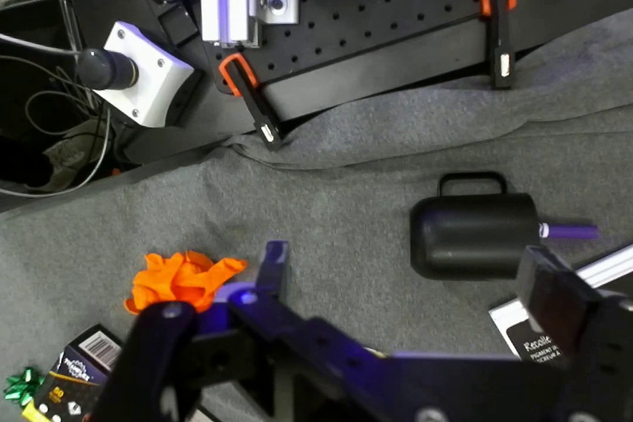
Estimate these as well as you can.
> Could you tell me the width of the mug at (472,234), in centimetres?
About 10.9 cm.
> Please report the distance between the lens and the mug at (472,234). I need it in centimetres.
37.9 cm.
